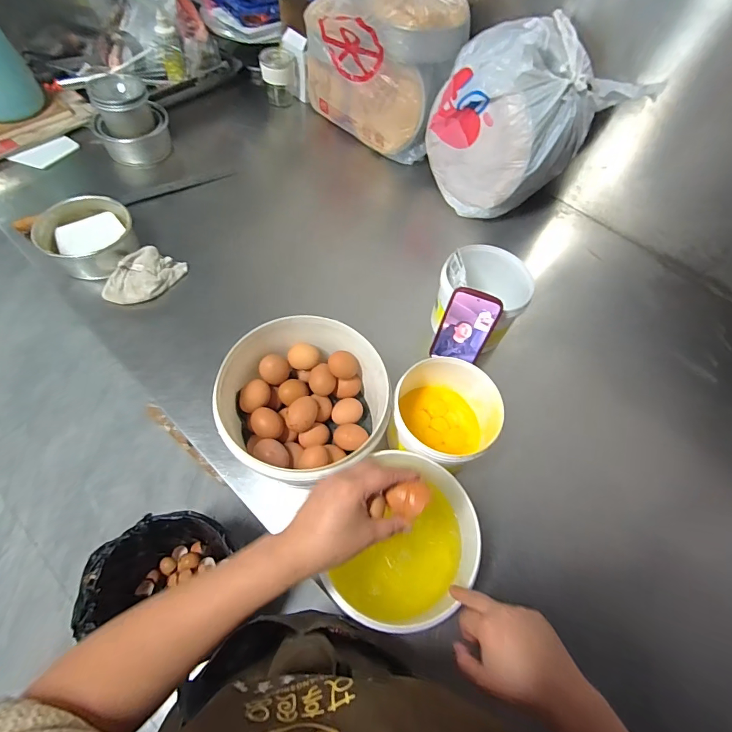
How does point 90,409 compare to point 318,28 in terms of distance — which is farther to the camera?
point 90,409

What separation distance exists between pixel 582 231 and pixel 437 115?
449 mm

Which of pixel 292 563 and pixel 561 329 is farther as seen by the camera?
pixel 561 329

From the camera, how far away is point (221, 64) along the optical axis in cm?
107.3

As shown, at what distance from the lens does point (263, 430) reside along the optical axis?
1.928 ft

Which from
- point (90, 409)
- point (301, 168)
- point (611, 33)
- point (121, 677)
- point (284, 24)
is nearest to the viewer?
point (121, 677)

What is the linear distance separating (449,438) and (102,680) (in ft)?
1.604

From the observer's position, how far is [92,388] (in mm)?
1512

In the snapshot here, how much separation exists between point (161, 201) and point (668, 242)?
49.22 inches

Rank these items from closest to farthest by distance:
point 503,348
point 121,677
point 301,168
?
point 121,677 < point 503,348 < point 301,168

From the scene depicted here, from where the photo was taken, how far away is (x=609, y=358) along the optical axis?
0.780m

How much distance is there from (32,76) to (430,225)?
3.276ft

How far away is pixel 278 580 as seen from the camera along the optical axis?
1.082 ft

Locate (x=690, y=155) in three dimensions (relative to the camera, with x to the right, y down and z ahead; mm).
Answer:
(667, -433, 834)

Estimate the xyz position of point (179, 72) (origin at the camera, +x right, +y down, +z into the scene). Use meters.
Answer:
(-0.470, -0.740, 1.021)

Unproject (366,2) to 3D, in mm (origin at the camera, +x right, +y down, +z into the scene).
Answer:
(2, -720, 803)

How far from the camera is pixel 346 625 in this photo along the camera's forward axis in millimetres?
485

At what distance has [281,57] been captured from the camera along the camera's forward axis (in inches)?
40.48

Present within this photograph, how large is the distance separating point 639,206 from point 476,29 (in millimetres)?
541

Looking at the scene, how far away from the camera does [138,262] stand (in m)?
0.754

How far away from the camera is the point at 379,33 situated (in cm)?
81.4

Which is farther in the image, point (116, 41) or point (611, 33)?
point (116, 41)

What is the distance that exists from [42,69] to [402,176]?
92.5 cm
